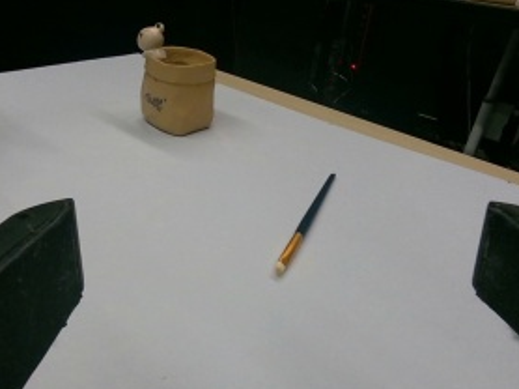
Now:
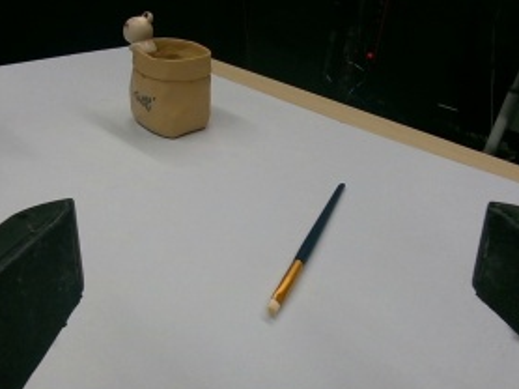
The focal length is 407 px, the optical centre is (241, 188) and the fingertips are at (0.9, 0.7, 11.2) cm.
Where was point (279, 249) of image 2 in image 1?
[279, 223]
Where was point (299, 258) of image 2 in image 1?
[299, 231]
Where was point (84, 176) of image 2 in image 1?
[104, 168]
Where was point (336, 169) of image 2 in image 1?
[329, 164]
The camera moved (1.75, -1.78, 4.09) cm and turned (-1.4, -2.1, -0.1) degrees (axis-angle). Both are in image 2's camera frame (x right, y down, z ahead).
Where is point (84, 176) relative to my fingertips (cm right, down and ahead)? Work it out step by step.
Same point in image 1: (104, 168)
Lens distortion: small
With the camera's turn undone = (104, 168) rotated by (1.4, 2.1, 0.1) degrees = (120, 158)
Shift in x = 120 − 84 = 36 px
Pixels from centre = 120 − 241 = -121 px
Depth = (focal length × move right − pixels from centre × move ahead) ÷ shift = (407 × 1.75 − (-121) × 4.09) ÷ 36 = (712.25 − (-494.89)) ÷ 36 = 1207.14 ÷ 36 = 33.5 cm
Right of the camera = (x − centre x) × depth ÷ focal length = (84 − 241) × 33.5 ÷ 407 = -12.9 cm
Down from the camera = (y − centre y) × depth ÷ focal length = (176 − 188) × 33.5 ÷ 407 = -1.0 cm
Offset = (right, down, depth) − fingertips = (-12.9, -1.0, 33.5) − (0.9, 0.7, 11.2) = (-13.8, -1.7, 22.3) cm
Between the fingers? no
